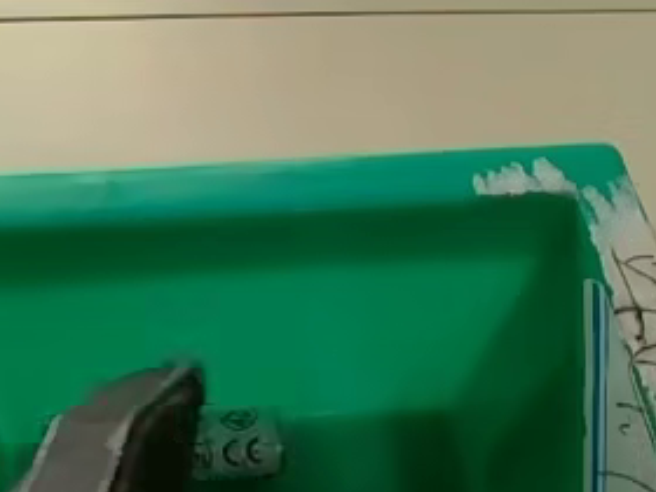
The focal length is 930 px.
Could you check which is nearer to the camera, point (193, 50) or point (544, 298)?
Point (544, 298)
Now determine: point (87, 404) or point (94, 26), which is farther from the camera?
Point (94, 26)
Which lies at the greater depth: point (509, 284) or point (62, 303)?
Point (509, 284)
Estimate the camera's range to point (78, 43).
266 mm
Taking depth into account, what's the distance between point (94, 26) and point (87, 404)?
211 mm
